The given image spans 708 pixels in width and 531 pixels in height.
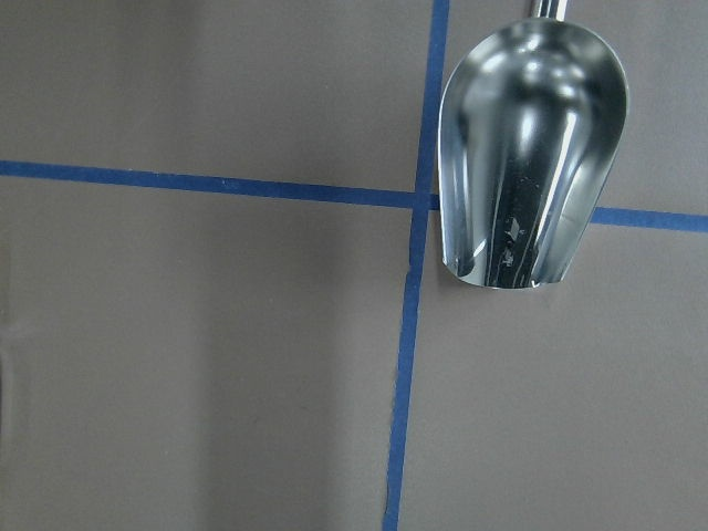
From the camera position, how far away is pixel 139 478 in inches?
13.57

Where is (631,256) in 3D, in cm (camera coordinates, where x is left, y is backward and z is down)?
(-16.7, -31.0, -0.5)

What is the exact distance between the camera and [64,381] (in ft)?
1.13

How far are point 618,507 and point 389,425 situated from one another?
152mm

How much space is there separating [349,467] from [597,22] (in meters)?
0.31

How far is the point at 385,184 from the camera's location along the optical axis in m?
0.32

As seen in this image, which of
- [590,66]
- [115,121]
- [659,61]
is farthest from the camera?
[115,121]

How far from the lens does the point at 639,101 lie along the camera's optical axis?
0.30 meters

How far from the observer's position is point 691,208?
12.04 inches

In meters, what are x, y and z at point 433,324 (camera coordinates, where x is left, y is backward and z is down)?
(-0.049, -0.323, 0.038)

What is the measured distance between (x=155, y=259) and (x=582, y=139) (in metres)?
0.27

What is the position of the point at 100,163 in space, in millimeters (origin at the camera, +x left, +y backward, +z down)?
(166, -333, -66)

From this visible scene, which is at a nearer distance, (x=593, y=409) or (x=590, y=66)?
(x=590, y=66)

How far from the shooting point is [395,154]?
31.8cm

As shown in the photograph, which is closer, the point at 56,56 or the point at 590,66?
the point at 590,66

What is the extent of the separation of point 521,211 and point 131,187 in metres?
0.24

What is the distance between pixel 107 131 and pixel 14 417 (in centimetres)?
20.6

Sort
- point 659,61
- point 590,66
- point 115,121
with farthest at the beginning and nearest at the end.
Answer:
point 115,121
point 659,61
point 590,66

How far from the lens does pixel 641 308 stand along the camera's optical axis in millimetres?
312

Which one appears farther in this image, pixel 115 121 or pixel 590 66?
pixel 115 121

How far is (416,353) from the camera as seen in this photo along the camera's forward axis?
325 millimetres

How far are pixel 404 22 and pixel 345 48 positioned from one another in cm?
3.9

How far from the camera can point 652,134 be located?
305 millimetres
